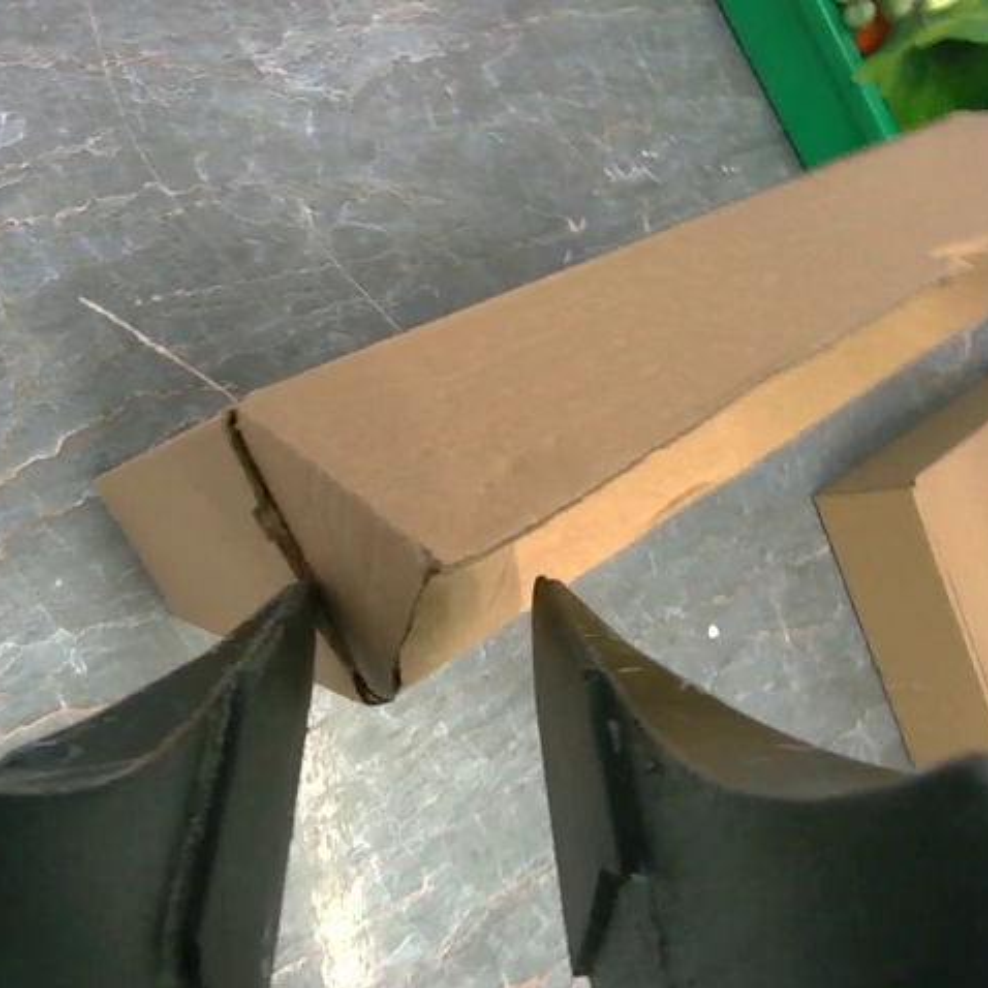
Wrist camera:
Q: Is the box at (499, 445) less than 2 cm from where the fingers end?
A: No
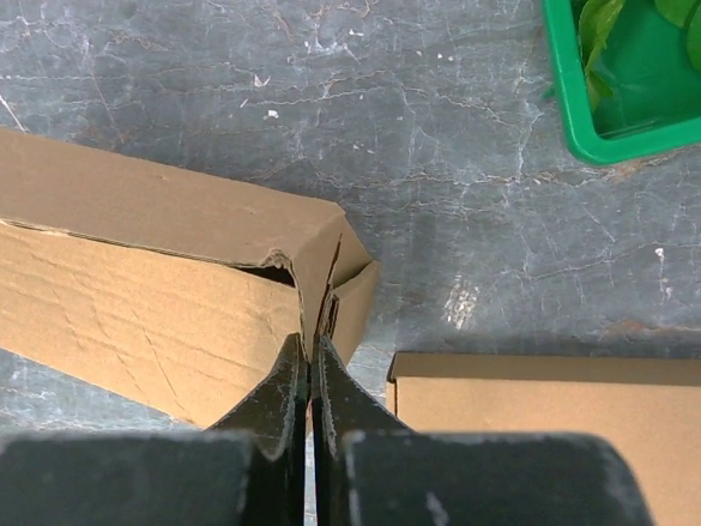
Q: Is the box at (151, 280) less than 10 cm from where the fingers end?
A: Yes
